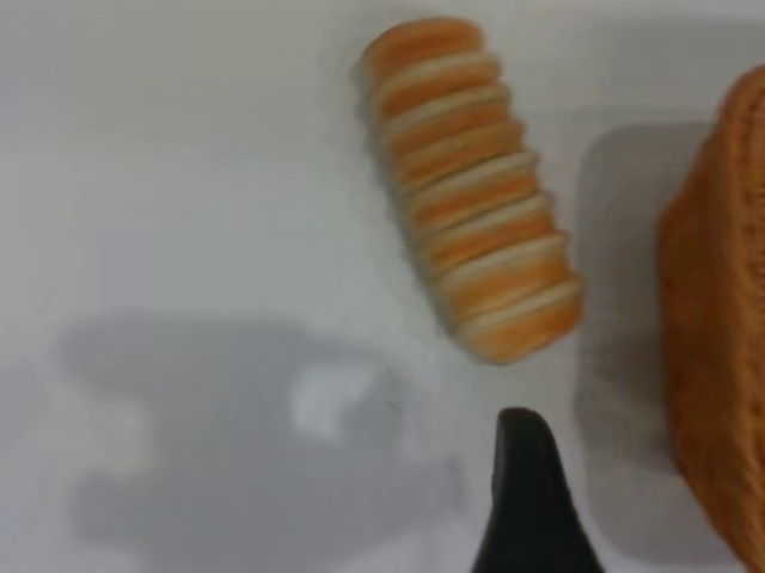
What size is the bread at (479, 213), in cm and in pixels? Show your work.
Actual size ≈ 12.5 cm
Edges: (409, 23), (530, 351)
Size in the image = √((530 - 409)² + (351 - 23)²) = 350 px
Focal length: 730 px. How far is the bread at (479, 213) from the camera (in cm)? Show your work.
Depth = focal length · actual size / size in the image = 730 · 12.5 / 350 = 26.1 cm
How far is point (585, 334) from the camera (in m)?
0.300
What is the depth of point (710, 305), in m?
0.226
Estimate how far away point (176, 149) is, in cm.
28.3
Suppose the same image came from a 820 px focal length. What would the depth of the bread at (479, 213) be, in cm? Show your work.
Depth = focal length · actual size / size in the image = 820 · 12.5 / 350 = 29.3 cm
